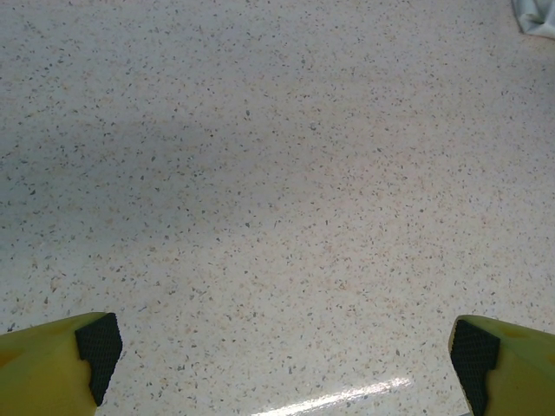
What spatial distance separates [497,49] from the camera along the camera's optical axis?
41.5 cm

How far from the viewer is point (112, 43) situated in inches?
11.62

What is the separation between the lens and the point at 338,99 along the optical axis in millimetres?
341

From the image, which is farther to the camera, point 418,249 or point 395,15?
point 395,15

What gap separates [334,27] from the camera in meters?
0.359

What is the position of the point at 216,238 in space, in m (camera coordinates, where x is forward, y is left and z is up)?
(0.281, 0.051, -0.026)

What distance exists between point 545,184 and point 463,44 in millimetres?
190

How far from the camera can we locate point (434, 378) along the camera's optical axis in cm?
30.1

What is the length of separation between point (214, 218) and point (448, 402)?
0.265 m

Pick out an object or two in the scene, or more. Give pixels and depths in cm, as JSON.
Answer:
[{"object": "white t-shirt", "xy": [537, 16], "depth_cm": 44.7}]

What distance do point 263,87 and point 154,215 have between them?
0.156 m

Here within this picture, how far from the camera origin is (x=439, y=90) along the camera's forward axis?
0.376 meters

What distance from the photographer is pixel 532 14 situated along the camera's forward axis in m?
0.445

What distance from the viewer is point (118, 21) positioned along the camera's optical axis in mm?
301

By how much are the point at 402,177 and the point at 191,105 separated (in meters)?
0.216

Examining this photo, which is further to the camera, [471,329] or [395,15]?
[395,15]

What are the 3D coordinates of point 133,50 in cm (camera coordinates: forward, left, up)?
(29.9, 12.8, 14.0)

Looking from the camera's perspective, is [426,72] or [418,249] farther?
[426,72]
